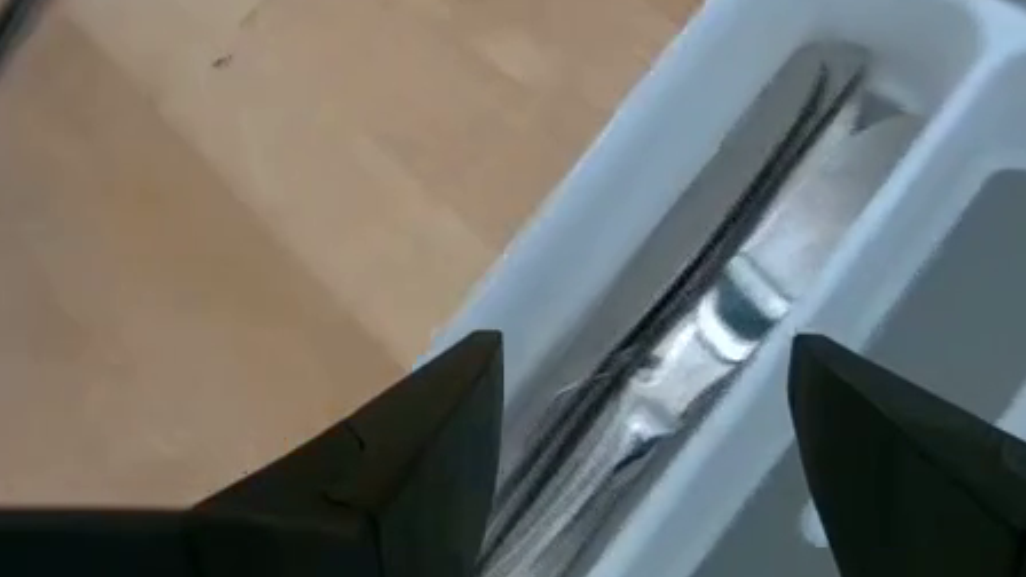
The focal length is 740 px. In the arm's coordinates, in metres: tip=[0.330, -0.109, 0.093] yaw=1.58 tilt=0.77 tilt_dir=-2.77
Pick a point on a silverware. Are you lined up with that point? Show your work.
Silverware: at (14, 19)
Spot straight below the gripper: (719, 405)
Error right in the picture ≈ -0.325 m
Error up in the picture ≈ 0.194 m
Picture right, in the arm's axes = (cos(yaw), sin(yaw)) = (cos(1.58), sin(1.58)) = (-0.009, 1.000)
Picture up, in the arm's axes = (-sin(yaw), cos(yaw)) = (-1.000, -0.009)
Move = error right × picture right + error up × picture up = -0.325 × (-0.009, 1.000) + 0.194 × (-1.000, -0.009) = (-0.191, -0.327) m
New position = tip + move = (0.330, -0.109) + (-0.191, -0.327) = (0.139, -0.436) m
Length of the move = √((-0.191)² + (-0.327)²) = 0.379 m
Lined up (within 0.02 m)? 0.379 ≥ 0.02, so no
